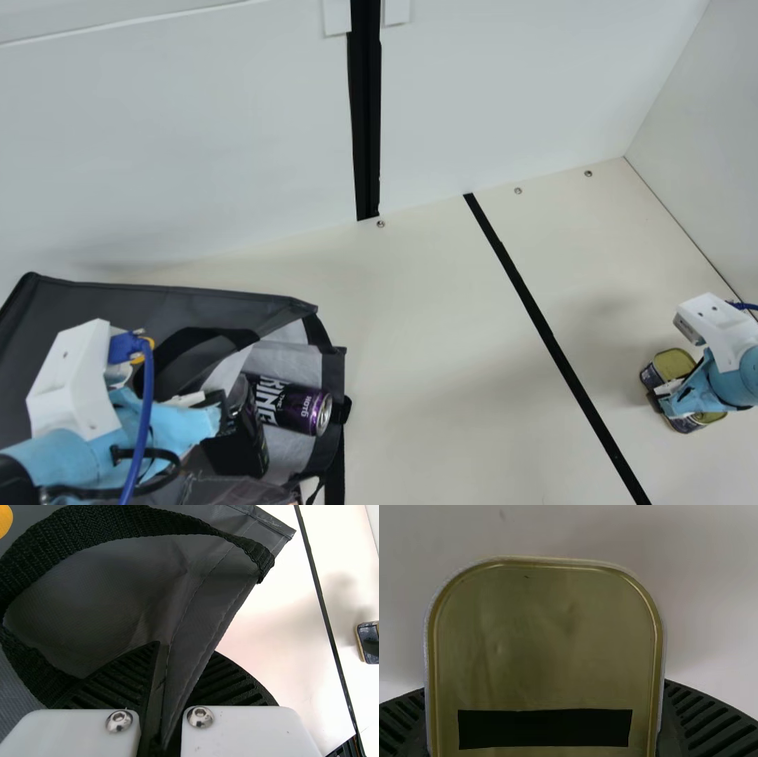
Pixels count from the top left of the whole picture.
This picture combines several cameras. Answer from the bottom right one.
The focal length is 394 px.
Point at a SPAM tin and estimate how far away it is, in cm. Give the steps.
Location: (550, 654)
Opposite edges: (427, 731), (658, 731)
Span in pixels = 658 − 427 = 231 px
Physical span ≈ 5.5 cm
Distance = focal length × physical span / span in pixels = 394 × 5.5 / 231 = 9.4 cm
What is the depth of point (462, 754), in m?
0.092
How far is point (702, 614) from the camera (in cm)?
15.2
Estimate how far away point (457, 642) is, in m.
0.089
